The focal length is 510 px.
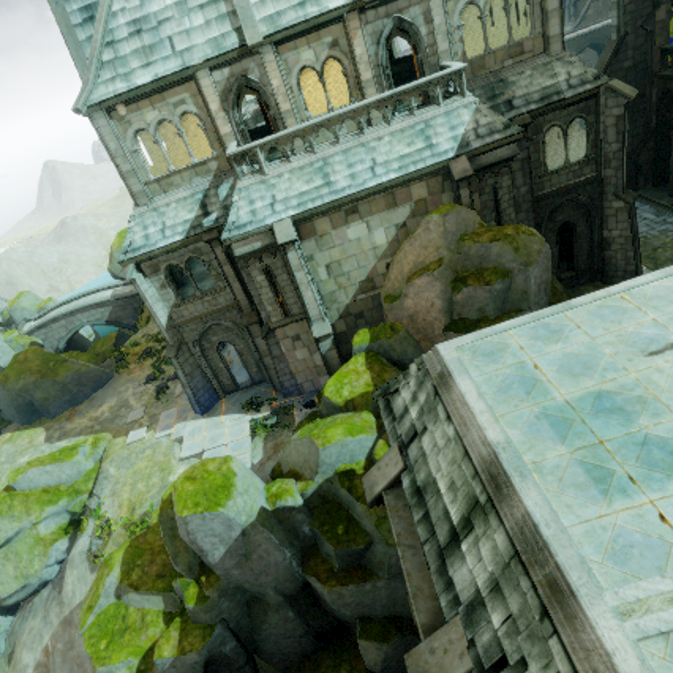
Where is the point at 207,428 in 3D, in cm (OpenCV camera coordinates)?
(-631, 458, 2443)

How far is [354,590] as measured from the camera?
1351 cm

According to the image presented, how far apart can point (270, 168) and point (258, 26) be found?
4986 mm

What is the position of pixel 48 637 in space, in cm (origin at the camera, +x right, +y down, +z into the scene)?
(-1309, 1369, 2193)

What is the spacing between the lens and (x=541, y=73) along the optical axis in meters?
21.2

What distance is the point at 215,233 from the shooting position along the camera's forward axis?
2147 cm

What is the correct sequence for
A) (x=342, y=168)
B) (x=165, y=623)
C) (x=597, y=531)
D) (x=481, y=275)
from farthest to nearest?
(x=342, y=168) > (x=481, y=275) > (x=165, y=623) > (x=597, y=531)

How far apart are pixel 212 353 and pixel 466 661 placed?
20841mm

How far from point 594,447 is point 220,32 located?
20207 millimetres

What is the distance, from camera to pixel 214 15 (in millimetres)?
19994

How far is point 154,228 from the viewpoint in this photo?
2177 centimetres

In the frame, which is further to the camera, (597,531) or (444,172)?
(444,172)

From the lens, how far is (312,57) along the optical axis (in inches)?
798

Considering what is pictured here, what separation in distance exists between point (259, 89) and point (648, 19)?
21.8 meters

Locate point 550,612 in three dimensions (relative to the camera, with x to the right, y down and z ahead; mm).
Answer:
(2230, 2882, 5091)

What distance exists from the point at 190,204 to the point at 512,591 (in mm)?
19930

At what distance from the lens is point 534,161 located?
22203 mm

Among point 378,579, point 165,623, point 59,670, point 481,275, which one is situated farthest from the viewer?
point 59,670

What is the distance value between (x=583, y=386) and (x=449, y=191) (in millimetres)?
14334

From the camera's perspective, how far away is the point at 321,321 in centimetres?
2133

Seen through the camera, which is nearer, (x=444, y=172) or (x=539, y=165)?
(x=444, y=172)

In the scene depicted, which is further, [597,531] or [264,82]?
[264,82]

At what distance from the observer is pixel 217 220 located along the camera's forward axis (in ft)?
70.6
